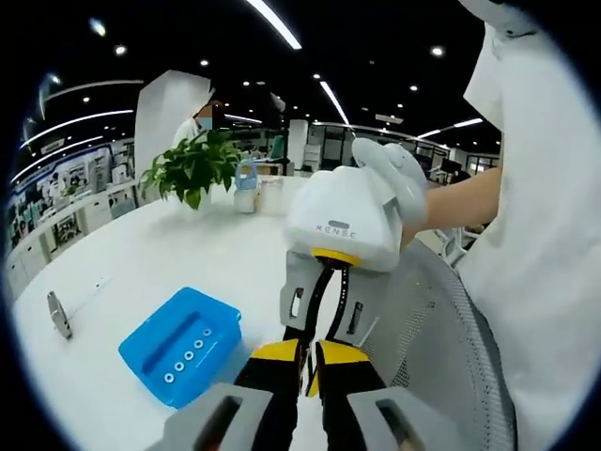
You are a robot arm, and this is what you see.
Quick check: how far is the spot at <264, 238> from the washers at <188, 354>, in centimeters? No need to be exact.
approx 39 cm
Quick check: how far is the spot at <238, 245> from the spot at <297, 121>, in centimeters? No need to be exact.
approx 527 cm
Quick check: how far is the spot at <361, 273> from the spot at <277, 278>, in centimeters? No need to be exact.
approx 28 cm
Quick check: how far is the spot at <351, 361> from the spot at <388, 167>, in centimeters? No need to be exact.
approx 9 cm
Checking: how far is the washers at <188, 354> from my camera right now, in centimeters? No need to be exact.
21 cm from the camera.
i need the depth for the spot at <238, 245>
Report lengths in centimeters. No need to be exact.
About 51 cm.
